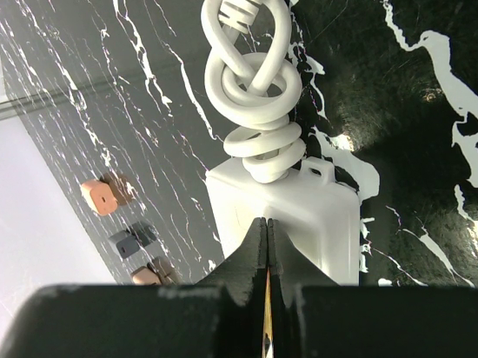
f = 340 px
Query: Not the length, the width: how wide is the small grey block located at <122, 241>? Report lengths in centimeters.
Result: 3.1 cm
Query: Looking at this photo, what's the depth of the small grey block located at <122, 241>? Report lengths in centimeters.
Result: It's roughly 47.5 cm from the lens.
